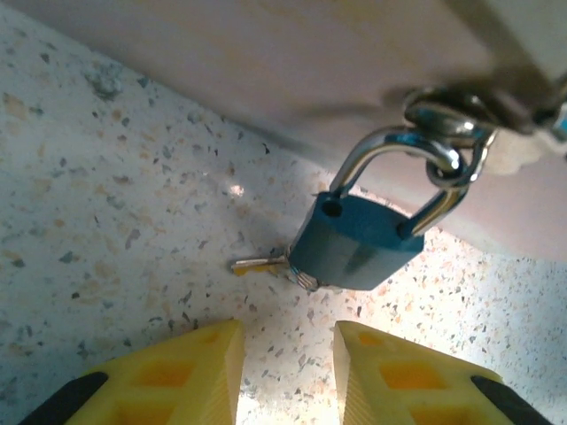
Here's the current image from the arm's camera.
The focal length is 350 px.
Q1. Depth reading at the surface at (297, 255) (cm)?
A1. 8.6 cm.

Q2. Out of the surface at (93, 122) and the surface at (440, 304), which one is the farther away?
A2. The surface at (440, 304).

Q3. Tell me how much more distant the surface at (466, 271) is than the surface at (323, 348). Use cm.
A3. 3.8 cm.

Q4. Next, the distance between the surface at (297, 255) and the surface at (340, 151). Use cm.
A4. 3.2 cm.

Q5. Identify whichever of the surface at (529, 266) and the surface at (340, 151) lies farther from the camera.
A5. The surface at (529, 266).

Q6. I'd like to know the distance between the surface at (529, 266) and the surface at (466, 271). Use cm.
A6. 5.5 cm.

